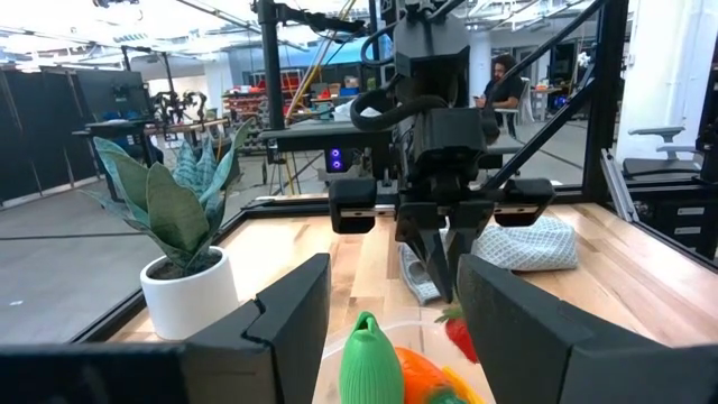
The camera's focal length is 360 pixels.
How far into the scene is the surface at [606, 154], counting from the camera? 0.747 metres.
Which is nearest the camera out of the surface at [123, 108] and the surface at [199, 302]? The surface at [199, 302].
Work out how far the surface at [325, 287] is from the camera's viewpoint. 0.095 metres.
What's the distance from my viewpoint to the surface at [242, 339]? 0.059 metres.
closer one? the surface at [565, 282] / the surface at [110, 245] The surface at [565, 282].
